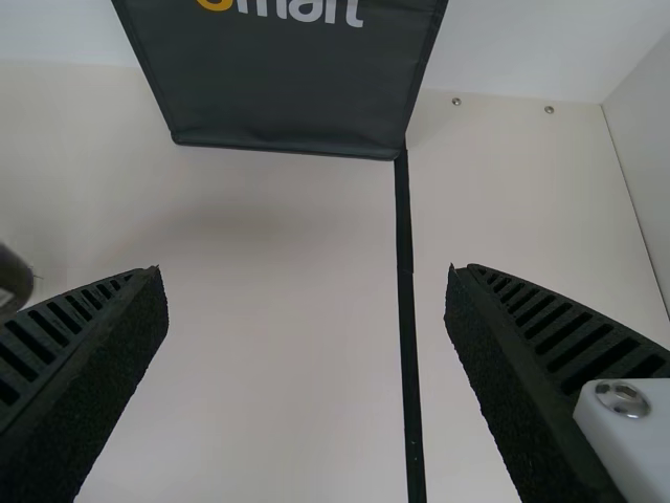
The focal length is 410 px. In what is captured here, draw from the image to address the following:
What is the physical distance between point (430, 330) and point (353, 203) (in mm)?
177

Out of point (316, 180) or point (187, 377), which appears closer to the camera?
point (187, 377)

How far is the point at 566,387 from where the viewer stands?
0.232 feet

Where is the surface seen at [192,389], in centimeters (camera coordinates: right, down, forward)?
(-14.2, 13.6, 40.3)

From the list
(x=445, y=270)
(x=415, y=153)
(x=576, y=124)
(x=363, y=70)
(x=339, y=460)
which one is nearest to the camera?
(x=339, y=460)

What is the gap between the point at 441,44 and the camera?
54.0cm

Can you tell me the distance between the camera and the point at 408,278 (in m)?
0.471

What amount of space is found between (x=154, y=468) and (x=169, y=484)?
2.0 centimetres

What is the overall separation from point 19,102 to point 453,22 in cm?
57.5

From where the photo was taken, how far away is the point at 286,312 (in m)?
0.443

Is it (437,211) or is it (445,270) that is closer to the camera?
(445,270)

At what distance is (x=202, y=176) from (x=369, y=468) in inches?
14.86

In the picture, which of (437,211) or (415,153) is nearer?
(437,211)

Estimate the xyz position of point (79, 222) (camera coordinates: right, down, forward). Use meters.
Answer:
(-0.297, -0.033, 0.471)

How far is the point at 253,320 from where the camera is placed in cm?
43.7

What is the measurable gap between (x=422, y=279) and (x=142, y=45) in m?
0.374

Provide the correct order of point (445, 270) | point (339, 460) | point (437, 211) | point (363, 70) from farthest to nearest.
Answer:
point (437, 211) → point (445, 270) → point (363, 70) → point (339, 460)

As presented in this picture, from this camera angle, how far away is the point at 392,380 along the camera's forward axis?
42.1 centimetres

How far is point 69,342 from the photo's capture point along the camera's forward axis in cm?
8.1

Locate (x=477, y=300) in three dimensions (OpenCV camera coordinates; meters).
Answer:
(0.033, 0.011, 0.095)

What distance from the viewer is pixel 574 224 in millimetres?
520

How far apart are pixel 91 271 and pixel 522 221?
512mm

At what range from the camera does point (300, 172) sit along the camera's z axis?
1.713 ft
